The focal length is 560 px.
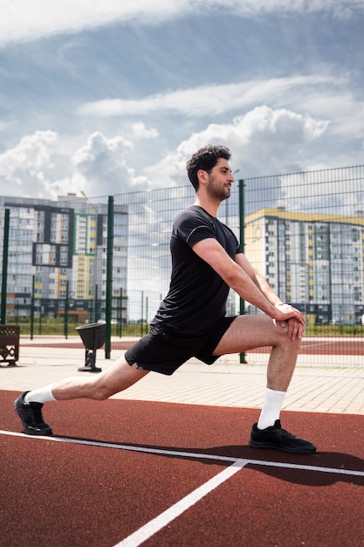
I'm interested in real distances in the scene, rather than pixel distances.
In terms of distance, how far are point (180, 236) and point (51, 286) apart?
1028 inches

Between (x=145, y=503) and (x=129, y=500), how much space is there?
90 mm

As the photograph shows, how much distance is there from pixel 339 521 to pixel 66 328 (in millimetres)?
23887

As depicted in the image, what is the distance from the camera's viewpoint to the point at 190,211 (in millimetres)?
3529

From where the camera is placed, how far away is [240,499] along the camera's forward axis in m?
2.69

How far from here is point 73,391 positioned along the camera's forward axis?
3.89 m

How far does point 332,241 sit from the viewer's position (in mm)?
12172

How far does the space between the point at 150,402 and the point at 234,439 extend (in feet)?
6.99

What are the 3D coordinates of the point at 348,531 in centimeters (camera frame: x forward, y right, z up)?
(230, 69, -106)

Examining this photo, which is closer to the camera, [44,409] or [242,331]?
[242,331]

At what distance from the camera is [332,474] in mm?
3162

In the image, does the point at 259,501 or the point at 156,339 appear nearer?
the point at 259,501

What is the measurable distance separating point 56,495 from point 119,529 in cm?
59

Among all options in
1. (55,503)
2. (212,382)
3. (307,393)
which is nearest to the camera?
(55,503)

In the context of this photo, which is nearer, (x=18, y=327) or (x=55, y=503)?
(x=55, y=503)

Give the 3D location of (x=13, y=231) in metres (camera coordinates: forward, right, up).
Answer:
(14.48, -4.36, 1.10)

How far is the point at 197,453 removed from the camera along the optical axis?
367cm

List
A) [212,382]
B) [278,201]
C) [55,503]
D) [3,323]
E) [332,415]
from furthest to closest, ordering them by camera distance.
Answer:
[3,323] > [278,201] > [212,382] > [332,415] > [55,503]

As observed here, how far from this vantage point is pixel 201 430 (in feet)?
14.8

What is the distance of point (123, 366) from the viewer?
3652mm

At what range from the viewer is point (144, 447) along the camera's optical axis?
12.6ft

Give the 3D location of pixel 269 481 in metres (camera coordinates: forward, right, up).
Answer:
(2.98, 0.47, -1.11)

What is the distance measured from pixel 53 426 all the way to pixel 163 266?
7.18m
